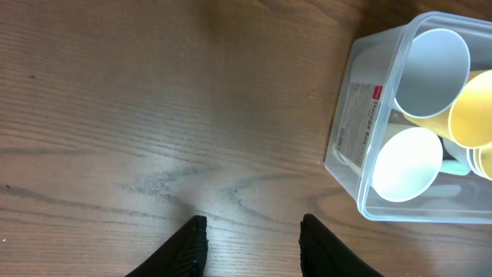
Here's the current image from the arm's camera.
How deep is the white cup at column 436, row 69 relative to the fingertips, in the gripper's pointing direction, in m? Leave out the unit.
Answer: 0.174
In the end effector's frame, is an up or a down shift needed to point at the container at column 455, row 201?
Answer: down
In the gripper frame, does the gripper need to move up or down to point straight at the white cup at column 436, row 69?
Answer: up
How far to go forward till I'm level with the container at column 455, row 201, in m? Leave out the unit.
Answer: 0.236
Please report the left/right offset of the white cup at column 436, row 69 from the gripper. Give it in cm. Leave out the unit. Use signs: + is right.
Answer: 18.2
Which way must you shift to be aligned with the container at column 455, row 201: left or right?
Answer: right
